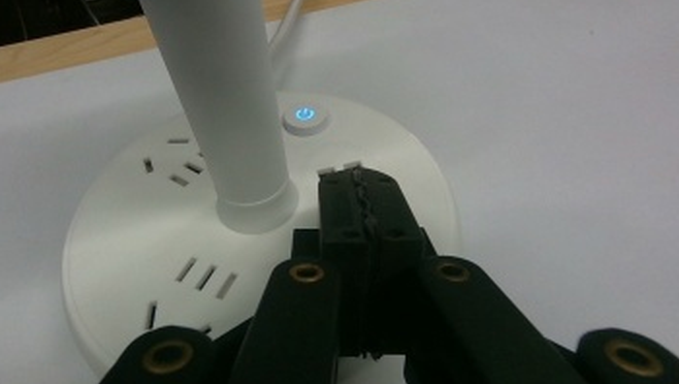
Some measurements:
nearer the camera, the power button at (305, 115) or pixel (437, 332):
pixel (437, 332)
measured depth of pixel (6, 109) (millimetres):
211
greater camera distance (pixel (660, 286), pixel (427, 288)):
pixel (660, 286)
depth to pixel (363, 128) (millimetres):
147
